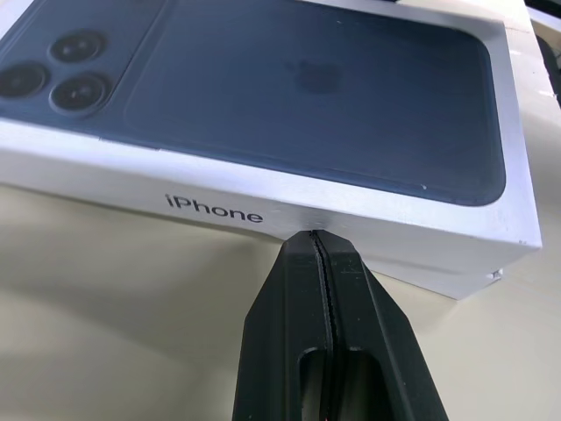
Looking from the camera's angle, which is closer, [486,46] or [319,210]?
[319,210]

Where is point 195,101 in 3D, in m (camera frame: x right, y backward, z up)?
(-0.025, -0.099, 0.032)

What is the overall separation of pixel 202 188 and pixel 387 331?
54mm

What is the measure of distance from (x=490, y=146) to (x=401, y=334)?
0.069 meters

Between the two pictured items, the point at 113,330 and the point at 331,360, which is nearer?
the point at 331,360

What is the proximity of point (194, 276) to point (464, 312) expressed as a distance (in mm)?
98

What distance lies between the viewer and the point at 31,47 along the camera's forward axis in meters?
0.104

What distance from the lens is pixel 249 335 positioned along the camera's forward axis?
6.1 centimetres

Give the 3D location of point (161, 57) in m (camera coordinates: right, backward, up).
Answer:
(-0.037, -0.106, 0.048)

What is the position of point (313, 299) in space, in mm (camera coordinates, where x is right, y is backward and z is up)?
(6, -65, -16)

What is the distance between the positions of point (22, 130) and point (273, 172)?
0.068m

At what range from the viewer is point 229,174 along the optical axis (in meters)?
0.088

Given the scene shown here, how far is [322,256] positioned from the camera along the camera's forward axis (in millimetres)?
75

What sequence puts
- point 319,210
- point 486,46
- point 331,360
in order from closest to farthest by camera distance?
point 331,360, point 319,210, point 486,46

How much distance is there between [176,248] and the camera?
114 mm

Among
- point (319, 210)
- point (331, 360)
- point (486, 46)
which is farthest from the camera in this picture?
point (486, 46)

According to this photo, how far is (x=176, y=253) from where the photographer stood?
113 mm

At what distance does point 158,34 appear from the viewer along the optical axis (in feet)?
0.363

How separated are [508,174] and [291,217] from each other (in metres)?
0.062

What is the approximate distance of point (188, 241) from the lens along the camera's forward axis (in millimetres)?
115

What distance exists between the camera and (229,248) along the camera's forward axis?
0.382ft

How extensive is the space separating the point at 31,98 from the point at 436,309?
0.145 meters

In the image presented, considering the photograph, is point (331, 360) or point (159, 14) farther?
point (159, 14)
